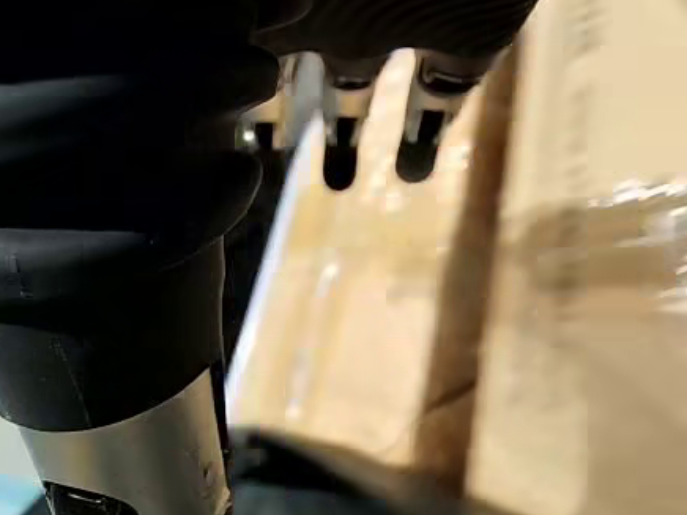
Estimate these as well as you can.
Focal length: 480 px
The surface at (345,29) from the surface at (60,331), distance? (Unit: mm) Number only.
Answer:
70
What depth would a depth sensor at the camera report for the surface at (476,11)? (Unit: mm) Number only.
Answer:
85
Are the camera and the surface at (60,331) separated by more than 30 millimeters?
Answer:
Yes
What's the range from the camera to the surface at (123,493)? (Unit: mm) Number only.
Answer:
76
